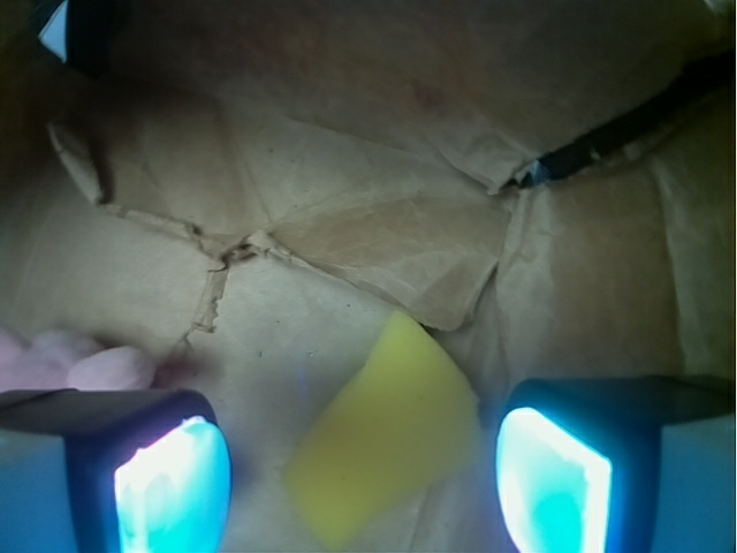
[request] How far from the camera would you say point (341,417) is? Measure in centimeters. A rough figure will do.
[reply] Approx. 10 cm
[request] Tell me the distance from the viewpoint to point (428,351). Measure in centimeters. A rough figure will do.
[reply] Approx. 10 cm
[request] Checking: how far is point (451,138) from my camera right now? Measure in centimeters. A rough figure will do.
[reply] Approx. 12 cm
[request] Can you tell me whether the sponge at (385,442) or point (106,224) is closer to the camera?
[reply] The sponge at (385,442)
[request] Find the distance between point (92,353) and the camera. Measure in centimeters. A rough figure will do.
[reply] Approx. 10 cm
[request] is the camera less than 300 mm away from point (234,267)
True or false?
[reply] True
